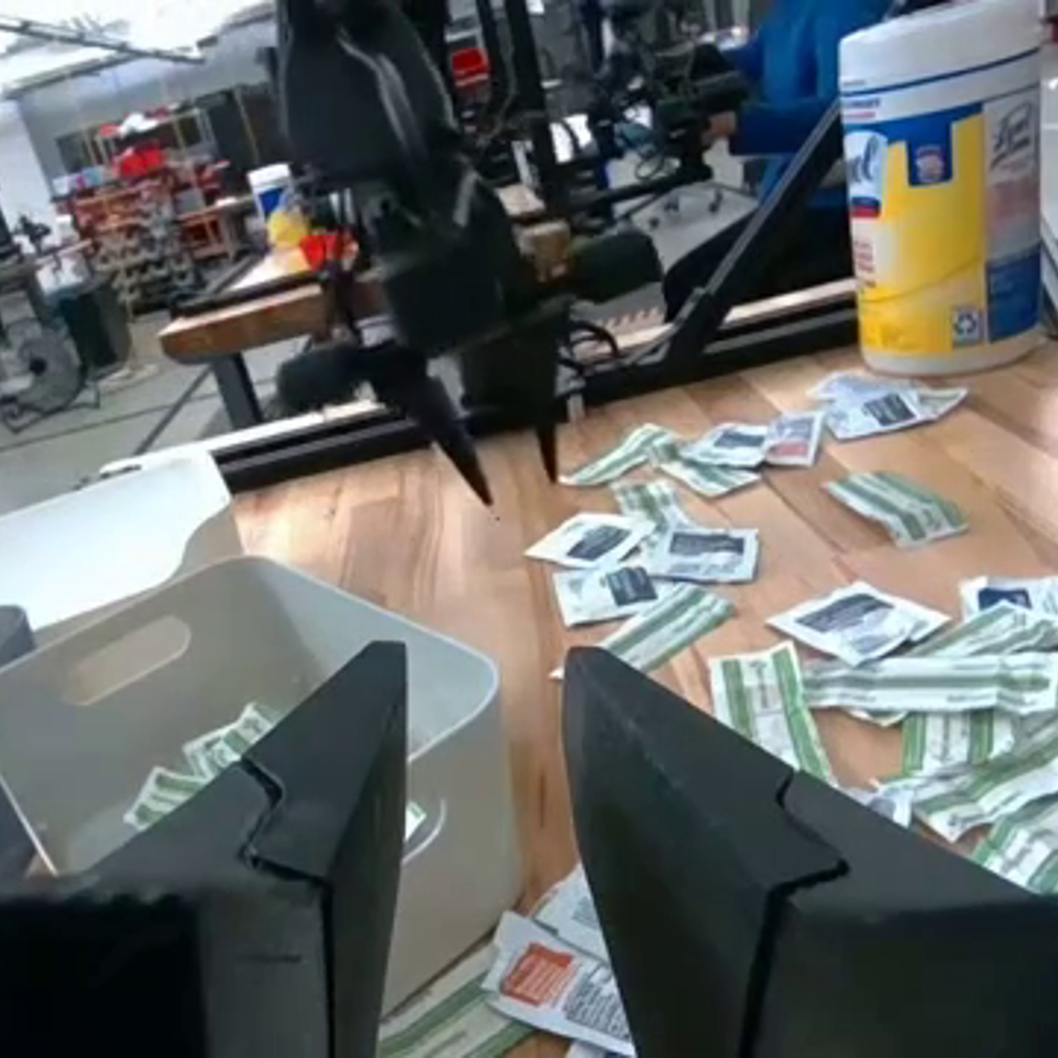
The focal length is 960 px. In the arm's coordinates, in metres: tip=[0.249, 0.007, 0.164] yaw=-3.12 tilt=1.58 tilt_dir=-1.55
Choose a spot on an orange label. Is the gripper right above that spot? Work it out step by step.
Orange label: at (539, 974)
Spot straight below the gripper: below the image
Gap right in the image: about -0.016 m
Gap up in the image: about 0.131 m
Image right, in the arm's axes = (cos(yaw), sin(yaw)) = (cos(-3.12), sin(-3.12)) = (-1.000, -0.022)
Image up, in the arm's axes = (-sin(yaw), cos(yaw)) = (0.022, -1.000)
Move = gap right * image right + gap up * image up = -0.016 * (-1.000, -0.022) + 0.131 * (0.022, -1.000) = (0.019, -0.131) m
New position = tip + move = (0.249, 0.007) + (0.019, -0.131) = (0.268, -0.124) m
Length of the move = sqrt(0.019^2 + (-0.131)^2) = 0.132 m
Lined up (within 0.02 m)? 0.132 >= 0.02, so no
